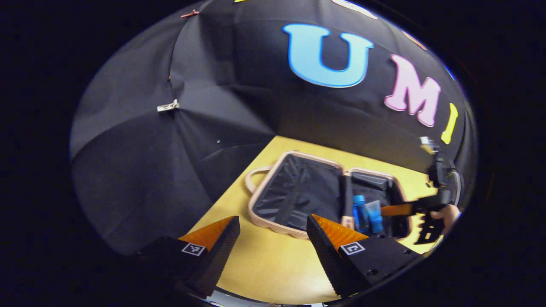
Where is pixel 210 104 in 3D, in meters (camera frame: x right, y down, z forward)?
(-0.259, -0.254, 0.499)

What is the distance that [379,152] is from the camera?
0.532 meters

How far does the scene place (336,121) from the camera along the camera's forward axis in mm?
499

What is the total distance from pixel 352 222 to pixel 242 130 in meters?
0.603

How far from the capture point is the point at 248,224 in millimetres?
301

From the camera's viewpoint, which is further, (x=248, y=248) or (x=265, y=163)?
(x=265, y=163)

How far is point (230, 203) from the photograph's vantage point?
352 millimetres

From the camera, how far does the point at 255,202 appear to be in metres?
0.299

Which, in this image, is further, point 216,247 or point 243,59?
point 243,59

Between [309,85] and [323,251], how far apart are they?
51.2 cm

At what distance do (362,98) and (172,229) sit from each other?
38.65 inches

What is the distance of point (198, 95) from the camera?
17.79 inches

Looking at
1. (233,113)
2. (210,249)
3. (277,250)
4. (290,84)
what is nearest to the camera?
(210,249)

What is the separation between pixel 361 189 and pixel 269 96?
1.735 feet

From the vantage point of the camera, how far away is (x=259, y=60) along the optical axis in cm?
37.9

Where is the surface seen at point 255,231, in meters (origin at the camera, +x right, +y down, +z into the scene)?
(-0.041, 0.206, 0.287)

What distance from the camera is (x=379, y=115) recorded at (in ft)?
1.317
